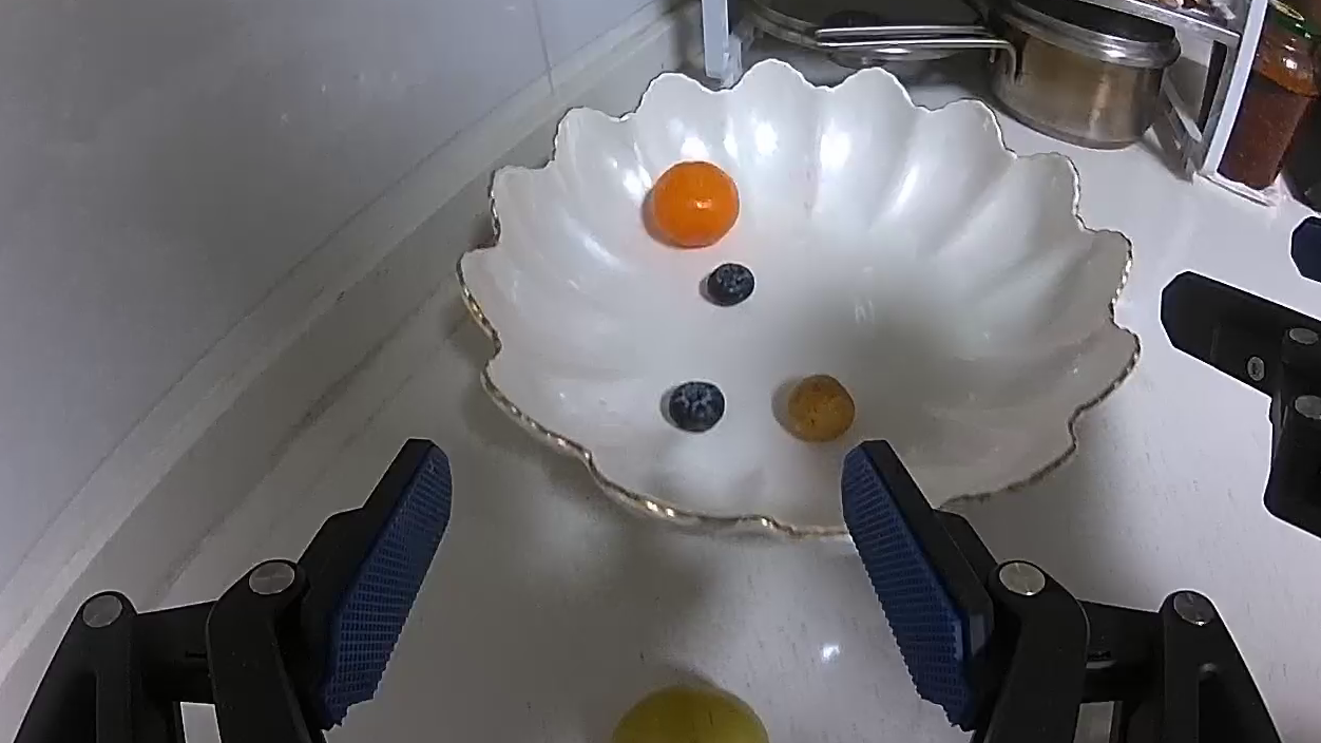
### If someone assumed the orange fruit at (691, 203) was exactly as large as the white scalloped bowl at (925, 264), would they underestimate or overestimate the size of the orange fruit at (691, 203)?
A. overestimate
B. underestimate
A

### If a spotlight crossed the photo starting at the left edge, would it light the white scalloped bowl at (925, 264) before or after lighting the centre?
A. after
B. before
A

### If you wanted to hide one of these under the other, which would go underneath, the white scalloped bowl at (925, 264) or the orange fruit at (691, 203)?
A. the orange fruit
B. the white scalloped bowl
A

